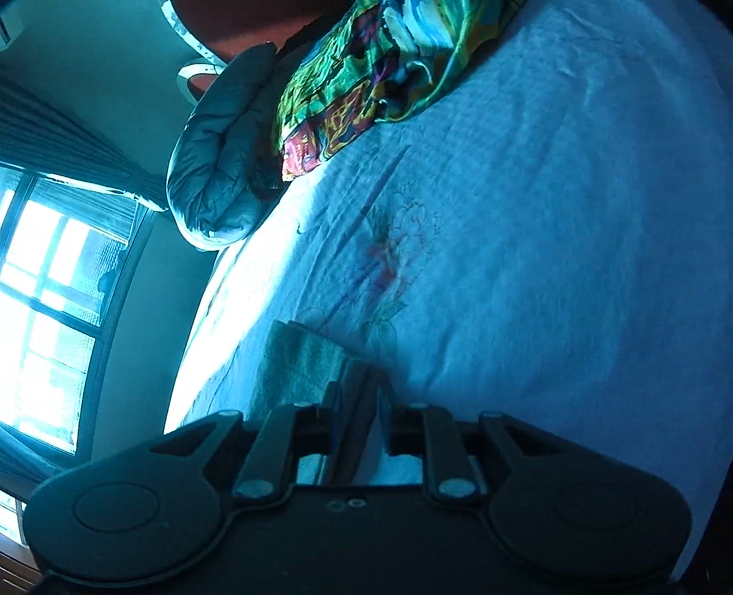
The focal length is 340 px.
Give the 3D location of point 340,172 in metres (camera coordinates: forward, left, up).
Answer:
(0.385, 0.024, 0.168)

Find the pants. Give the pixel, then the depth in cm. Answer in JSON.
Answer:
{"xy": [307, 362], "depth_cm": 22.8}

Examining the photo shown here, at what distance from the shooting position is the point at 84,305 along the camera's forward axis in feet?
5.317

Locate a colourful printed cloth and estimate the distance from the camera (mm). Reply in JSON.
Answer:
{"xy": [376, 64], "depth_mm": 307}

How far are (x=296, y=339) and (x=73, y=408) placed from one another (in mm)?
2166

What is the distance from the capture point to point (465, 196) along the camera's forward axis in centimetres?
18.1

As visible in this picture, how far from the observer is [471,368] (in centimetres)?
13.7

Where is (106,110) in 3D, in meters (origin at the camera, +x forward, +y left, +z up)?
(1.201, 1.361, 1.090)

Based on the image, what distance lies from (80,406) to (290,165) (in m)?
2.016

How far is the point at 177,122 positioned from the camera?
4.526 ft

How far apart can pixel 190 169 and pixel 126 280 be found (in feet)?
4.003

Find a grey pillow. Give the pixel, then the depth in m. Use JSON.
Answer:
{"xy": [220, 151], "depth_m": 0.651}

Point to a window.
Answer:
[46,293]

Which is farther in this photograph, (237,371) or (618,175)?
(237,371)

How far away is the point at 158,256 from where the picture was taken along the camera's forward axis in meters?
1.547

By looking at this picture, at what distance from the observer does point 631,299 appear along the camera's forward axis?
0.289 feet

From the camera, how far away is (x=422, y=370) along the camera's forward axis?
161 millimetres

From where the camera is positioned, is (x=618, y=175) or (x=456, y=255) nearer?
(x=618, y=175)

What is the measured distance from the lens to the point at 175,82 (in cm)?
103.7

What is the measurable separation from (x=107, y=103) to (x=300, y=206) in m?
1.772

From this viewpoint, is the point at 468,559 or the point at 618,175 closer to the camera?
the point at 468,559
